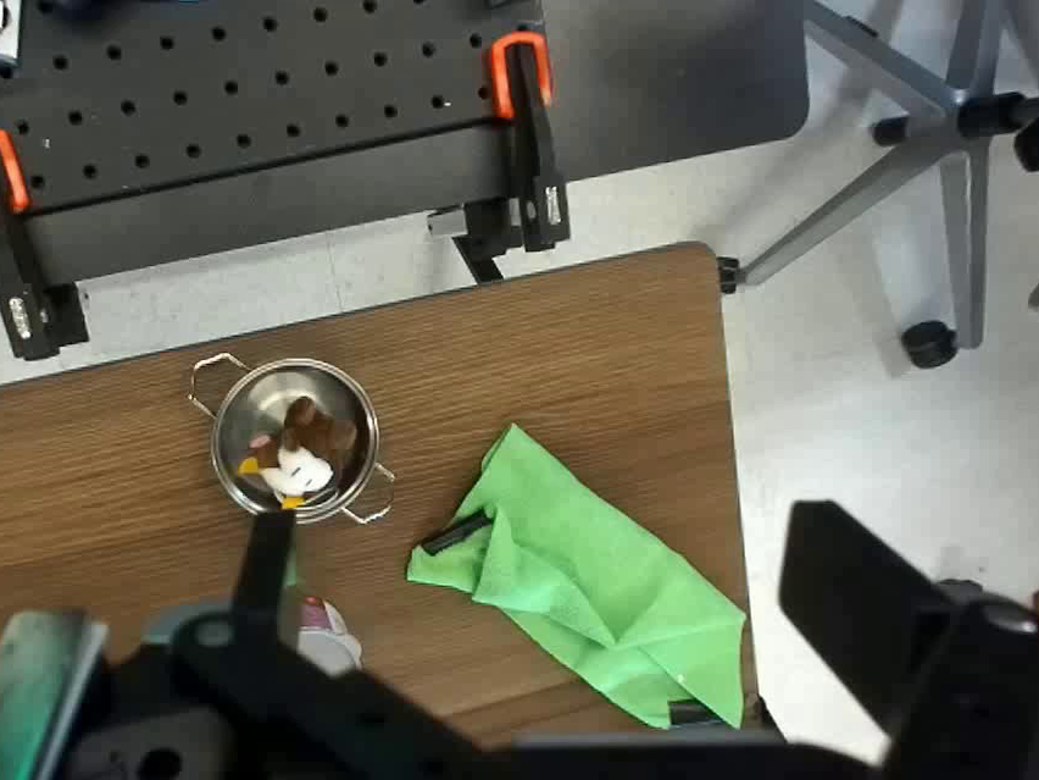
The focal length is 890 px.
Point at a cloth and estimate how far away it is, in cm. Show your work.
Position in the image: (601, 574)
Edge pixels: (557, 660), (654, 534)
Size in pixels = √((654 - 557)² + (660 - 534)²) = 159 px
Real size ≈ 10.9 cm
Depth = focal length × real size / size in pixels = 890 × 10.9 / 159 = 61.0 cm
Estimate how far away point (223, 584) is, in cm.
58.1
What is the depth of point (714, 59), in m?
0.55
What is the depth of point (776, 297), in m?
1.42
